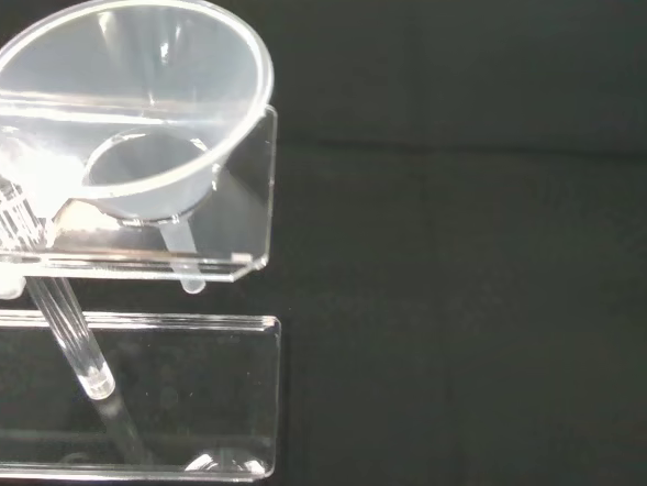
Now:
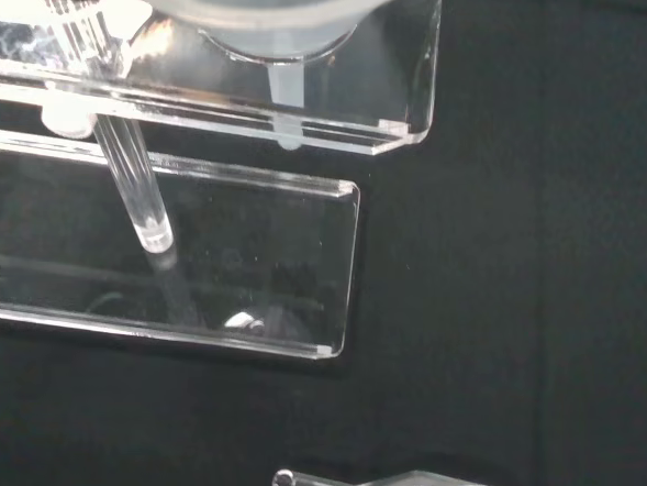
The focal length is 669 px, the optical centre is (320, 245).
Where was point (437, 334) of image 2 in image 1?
[359, 443]
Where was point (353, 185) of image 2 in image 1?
[274, 318]
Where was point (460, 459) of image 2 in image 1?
out of view
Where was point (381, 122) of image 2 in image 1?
[233, 255]
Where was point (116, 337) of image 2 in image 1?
[65, 481]
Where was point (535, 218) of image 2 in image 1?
[436, 329]
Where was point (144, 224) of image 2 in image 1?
[86, 374]
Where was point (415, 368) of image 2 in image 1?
[342, 477]
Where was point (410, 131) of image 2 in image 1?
[253, 258]
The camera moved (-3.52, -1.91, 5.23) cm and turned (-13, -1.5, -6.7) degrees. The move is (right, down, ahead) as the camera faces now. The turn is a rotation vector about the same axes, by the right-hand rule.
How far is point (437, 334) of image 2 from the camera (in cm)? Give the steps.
In image 1: (359, 443)
Lens distortion: small
With the camera's turn undone = (359, 443) rotated by (13, 1.5, 6.7) degrees = (361, 290)
Parallax in x = 361 − 437 = -76 px
Pixels from centre = 361 − 320 = 41 px
Depth = (focal length × move right − pixels from centre × move ahead) / parallax = (669 × (-3.52) − 41 × 5.23) / (-76) = (-2354.88 − 214.43) / (-76) = -2569.31 / (-76) = 33.8 cm
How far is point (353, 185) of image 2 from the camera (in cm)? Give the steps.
In image 1: (274, 318)
Lens distortion: small
With the camera's turn undone = (274, 318) rotated by (13, 1.5, 6.7) degrees = (292, 161)
Parallax in x = 292 − 353 = -61 px
Pixels from centre = 292 − 320 = -28 px
Depth = (focal length × move right − pixels from centre × move ahead) / parallax = (669 × (-3.52) − (-28) × 5.23) / (-61) = (-2354.88 − (-146.44)) / (-61) = -2208.44 / (-61) = 36.2 cm
